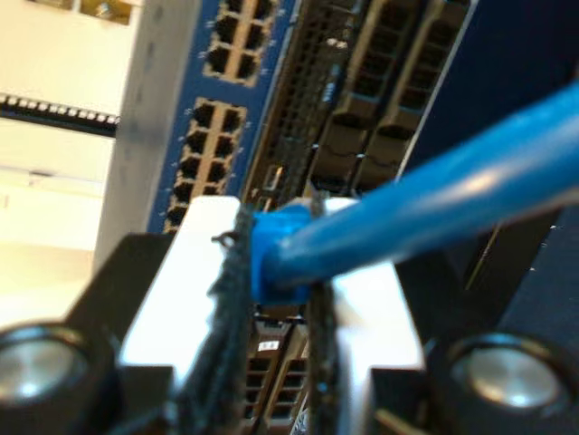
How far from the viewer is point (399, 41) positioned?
0.275 m

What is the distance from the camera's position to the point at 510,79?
0.309 metres

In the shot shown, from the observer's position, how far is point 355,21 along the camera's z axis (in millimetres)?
267

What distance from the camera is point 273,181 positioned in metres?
0.301

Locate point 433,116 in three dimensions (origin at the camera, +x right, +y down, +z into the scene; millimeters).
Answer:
(76, -54, 304)

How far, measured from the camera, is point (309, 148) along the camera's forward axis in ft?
0.973

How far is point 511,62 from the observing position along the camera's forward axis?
0.997 ft

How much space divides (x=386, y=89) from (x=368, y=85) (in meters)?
0.011

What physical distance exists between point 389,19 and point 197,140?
112 millimetres

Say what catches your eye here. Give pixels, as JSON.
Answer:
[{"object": "cable", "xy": [434, 204]}]

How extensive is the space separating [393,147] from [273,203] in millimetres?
74

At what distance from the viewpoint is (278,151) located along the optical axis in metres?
0.295

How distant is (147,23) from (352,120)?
7.71 inches

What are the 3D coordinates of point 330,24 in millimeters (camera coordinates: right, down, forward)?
(17, -91, 266)

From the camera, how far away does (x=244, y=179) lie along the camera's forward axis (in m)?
0.299
